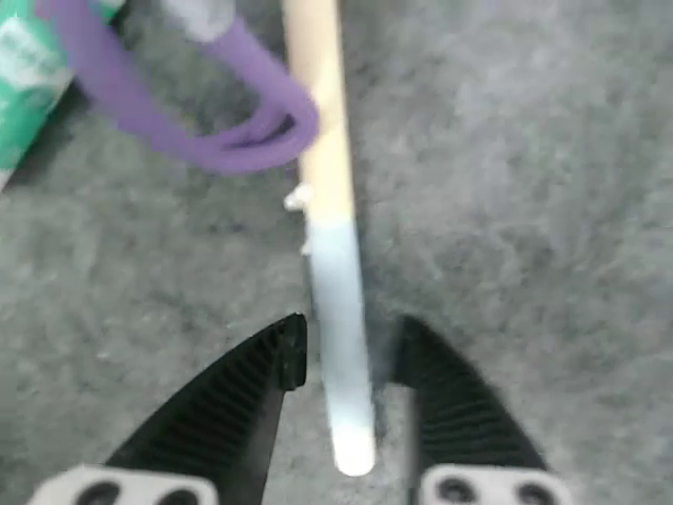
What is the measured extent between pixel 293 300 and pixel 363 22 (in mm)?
76

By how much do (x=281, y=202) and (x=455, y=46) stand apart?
0.06 m

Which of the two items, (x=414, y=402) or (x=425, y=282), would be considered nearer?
(x=414, y=402)

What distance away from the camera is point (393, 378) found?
13.6 centimetres

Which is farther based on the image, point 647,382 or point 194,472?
point 647,382

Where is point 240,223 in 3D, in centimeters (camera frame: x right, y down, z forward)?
(-3.0, -0.8, 13.1)

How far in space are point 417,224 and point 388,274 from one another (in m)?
0.02

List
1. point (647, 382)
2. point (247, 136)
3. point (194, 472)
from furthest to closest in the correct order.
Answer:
point (647, 382)
point (247, 136)
point (194, 472)

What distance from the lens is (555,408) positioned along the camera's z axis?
0.14 metres

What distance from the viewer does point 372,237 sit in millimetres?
130

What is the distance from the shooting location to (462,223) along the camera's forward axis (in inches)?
5.06

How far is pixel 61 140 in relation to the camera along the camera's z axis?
0.423 feet

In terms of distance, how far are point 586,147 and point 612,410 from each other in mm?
75

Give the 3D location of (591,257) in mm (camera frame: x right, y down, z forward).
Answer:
(66, 1, 129)

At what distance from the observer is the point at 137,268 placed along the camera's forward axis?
13.4 cm

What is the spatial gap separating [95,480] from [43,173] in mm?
95

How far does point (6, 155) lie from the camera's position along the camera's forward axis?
11.8 cm

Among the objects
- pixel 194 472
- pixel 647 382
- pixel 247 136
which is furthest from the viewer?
pixel 647 382

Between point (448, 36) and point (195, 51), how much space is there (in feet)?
0.21

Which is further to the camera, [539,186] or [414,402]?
[539,186]

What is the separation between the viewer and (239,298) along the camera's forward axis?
0.14 m

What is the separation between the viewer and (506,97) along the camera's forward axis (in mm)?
123

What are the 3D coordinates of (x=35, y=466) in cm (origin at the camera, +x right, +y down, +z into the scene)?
(-9.7, 6.6, 14.7)
